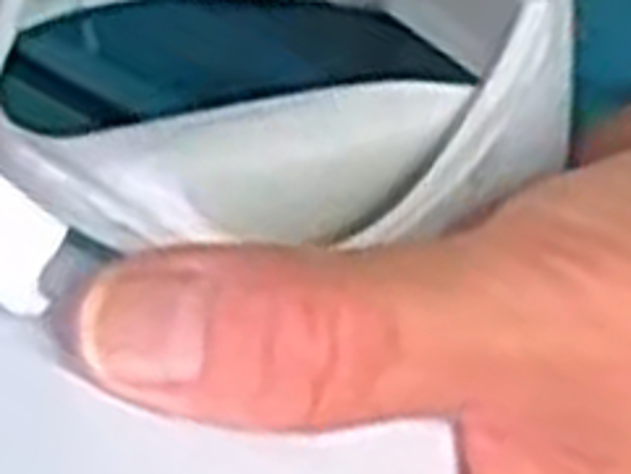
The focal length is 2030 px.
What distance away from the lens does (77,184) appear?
25.8cm

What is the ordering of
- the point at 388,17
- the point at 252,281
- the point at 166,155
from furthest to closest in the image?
the point at 388,17 → the point at 166,155 → the point at 252,281

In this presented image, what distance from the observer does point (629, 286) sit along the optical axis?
24.1cm

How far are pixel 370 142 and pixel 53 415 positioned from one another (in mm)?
60

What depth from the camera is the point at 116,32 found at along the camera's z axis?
33.9cm

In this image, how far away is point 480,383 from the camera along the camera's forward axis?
0.779 ft

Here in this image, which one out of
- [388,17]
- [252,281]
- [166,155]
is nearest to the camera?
[252,281]

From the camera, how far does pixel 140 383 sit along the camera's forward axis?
237mm

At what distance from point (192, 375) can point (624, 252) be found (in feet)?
0.172

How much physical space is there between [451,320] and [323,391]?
0.017m

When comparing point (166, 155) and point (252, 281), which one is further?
point (166, 155)

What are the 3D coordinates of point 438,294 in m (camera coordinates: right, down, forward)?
(0.014, 0.007, 0.236)

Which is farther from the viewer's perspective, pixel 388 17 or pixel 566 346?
pixel 388 17

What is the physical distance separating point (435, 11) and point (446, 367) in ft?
0.377

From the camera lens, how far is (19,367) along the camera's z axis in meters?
0.242

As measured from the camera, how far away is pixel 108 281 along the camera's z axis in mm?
238

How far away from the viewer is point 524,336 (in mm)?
237

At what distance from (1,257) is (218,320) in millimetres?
27

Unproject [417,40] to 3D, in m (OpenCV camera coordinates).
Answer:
(0.017, -0.033, 0.343)

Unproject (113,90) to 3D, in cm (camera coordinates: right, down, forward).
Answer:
(-3.4, -2.5, 34.0)

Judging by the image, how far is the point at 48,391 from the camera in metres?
0.241

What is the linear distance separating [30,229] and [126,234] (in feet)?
0.062
